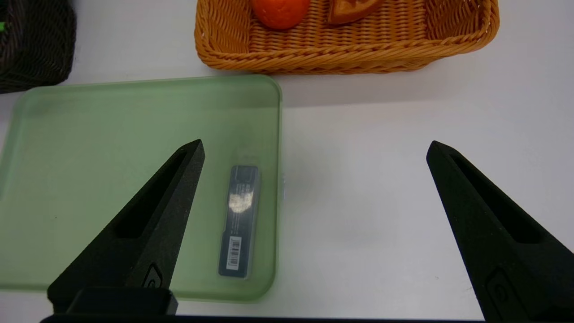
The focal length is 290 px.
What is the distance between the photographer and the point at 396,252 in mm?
307

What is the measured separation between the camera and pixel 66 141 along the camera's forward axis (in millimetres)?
392

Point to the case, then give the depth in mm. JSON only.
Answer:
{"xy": [240, 220], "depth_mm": 320}

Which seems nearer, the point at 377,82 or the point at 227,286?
the point at 227,286

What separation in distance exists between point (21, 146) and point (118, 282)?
1.577 ft

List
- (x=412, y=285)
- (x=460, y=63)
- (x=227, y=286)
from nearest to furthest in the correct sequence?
(x=412, y=285) < (x=227, y=286) < (x=460, y=63)

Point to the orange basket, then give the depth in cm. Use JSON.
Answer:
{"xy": [314, 55], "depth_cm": 28.4}

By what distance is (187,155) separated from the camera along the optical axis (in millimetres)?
105

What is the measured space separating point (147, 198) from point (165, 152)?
307mm

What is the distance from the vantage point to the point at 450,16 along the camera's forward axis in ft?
1.040

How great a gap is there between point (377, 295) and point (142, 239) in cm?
28.6

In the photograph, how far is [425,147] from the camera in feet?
1.083

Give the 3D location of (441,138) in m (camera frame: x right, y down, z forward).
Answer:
(0.173, -0.028, 0.330)

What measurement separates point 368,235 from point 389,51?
18.8 cm

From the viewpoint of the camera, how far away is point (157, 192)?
0.089 m

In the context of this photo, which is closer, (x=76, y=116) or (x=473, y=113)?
(x=473, y=113)

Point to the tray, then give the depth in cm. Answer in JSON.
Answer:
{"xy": [112, 147], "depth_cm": 38.0}

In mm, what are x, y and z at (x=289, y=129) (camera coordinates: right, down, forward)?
(-1, -41, 357)

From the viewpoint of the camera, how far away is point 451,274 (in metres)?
0.294

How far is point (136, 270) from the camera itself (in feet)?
0.215
